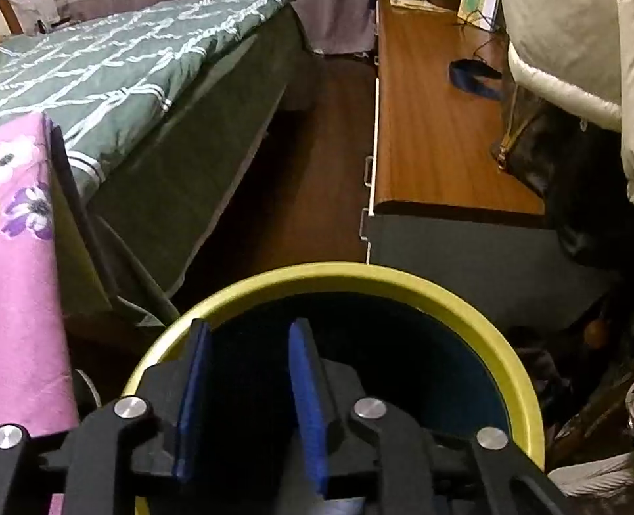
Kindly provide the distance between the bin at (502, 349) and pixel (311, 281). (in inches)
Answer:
5.1
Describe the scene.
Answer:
A black gripper with blue pads is held over a round, dark-lined container in a bedroom. A bed with a patterned cover is on the left, with pink flowered fabric in front of it. On the right are a brown wooden surface and some bags or fabric items.
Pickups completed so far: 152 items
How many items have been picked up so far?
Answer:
So far, 152 items have been picked up.
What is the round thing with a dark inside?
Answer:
A bin or bucket
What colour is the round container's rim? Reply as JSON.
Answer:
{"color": "yellow"}
